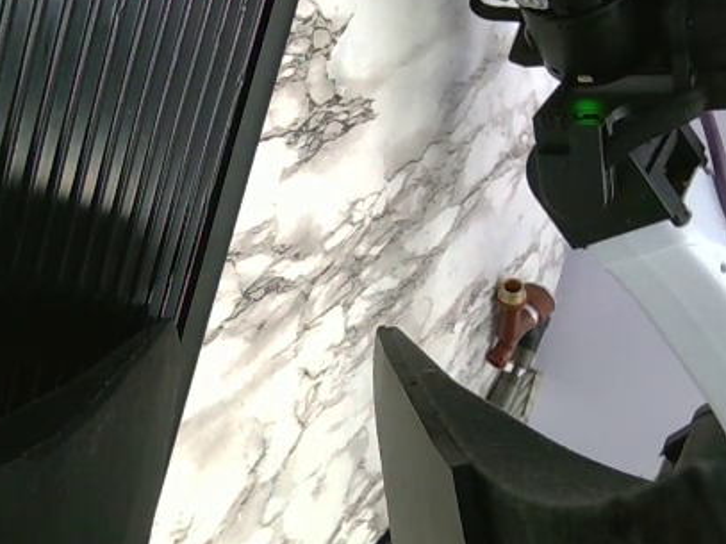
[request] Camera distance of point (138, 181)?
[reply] Point (138, 181) lies at roughly 129mm from the camera.
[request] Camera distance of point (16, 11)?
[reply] Point (16, 11) lies at roughly 98mm from the camera.
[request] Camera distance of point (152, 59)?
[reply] Point (152, 59) lies at roughly 122mm from the camera.
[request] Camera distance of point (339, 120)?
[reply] Point (339, 120) lies at roughly 307mm from the camera.
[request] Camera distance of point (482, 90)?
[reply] Point (482, 90) lies at roughly 443mm from the camera.
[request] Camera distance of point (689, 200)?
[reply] Point (689, 200) lies at roughly 356mm from the camera.
